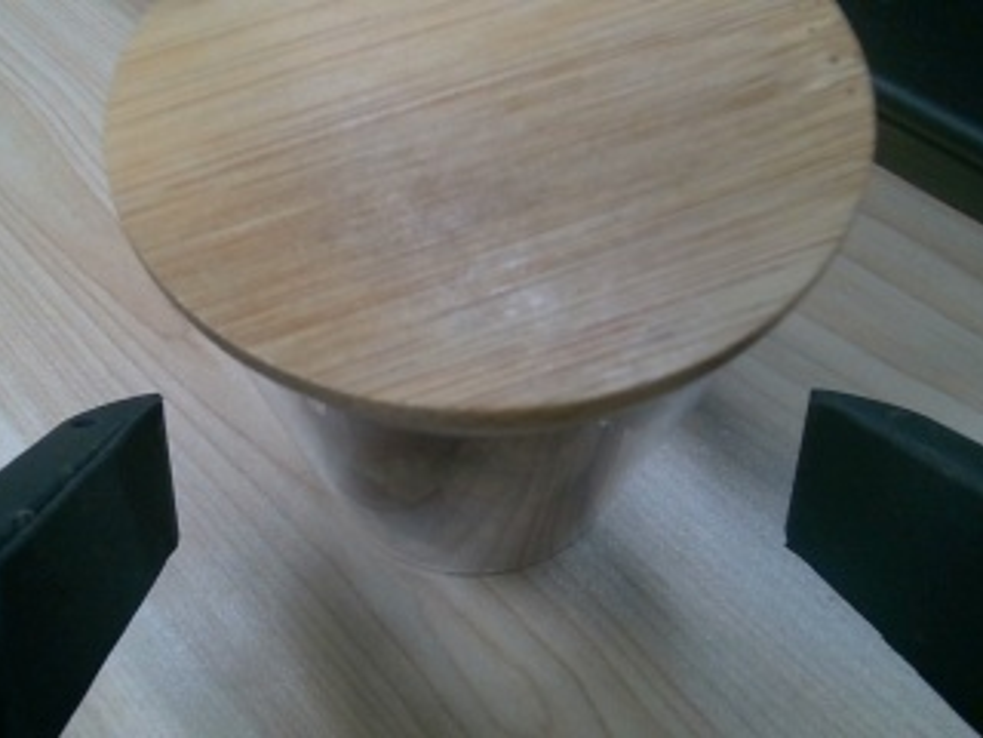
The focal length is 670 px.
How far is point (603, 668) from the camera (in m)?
0.115
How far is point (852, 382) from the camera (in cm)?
13.5
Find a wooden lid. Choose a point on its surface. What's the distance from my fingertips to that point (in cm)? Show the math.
Where the fingertips would meet: pixel (469, 408), depth ≈ 11.2 cm
Wooden lid: pixel (483, 207), depth ≈ 5.3 cm
Forward = object depth - fingertip depth = 5.3 - 11.2 = -5.9 cm
Right of the fingertips ≈ -0.3 cm
Down from the fingertips ≈ -1.9 cm
Total distance = sqrt(forward^2 + right^2 + down^2) = sqrt((-5.9)^2 + (-0.3)^2 + (-1.9)^2) = 6.2 cm
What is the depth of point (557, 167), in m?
0.054
